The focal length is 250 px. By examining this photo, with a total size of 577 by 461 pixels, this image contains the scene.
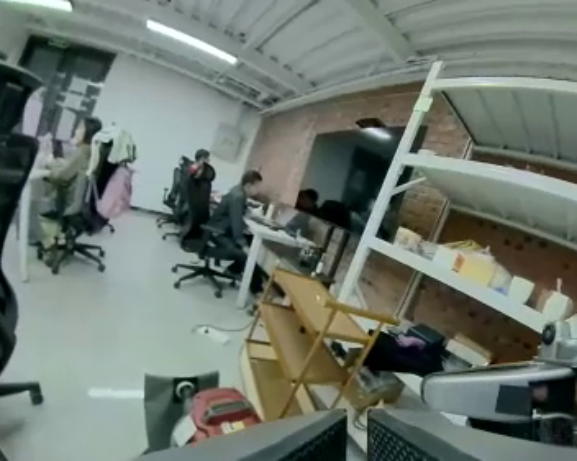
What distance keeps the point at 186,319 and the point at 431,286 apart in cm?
180.4

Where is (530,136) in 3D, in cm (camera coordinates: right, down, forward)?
(119.6, -58.3, 92.2)

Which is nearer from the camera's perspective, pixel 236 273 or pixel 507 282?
pixel 507 282

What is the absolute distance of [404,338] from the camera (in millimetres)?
960

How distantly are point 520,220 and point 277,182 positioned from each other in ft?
10.315

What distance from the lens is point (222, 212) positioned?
2407 mm

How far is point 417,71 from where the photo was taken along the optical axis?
1.920m

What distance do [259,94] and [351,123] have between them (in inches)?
114.37

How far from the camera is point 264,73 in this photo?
363.2 cm

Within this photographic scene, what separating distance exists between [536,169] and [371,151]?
103.1 cm

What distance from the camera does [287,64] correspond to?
142.40 inches

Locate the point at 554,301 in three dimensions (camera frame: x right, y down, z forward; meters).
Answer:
(0.865, 0.186, 0.498)

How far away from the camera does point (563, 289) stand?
73.7 centimetres

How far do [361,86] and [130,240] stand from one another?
329.0cm

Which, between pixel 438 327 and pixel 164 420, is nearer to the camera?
pixel 164 420

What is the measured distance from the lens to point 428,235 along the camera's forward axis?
1525 millimetres

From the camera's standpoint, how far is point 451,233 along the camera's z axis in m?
1.377

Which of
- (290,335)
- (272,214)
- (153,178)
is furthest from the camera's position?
(153,178)

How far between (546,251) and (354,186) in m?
1.239

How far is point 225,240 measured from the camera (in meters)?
2.359

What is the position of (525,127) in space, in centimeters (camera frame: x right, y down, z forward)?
(111.8, -60.7, 89.2)

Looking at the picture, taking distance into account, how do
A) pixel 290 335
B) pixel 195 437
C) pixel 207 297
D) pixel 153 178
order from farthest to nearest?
pixel 153 178, pixel 207 297, pixel 290 335, pixel 195 437

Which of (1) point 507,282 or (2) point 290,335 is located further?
(2) point 290,335
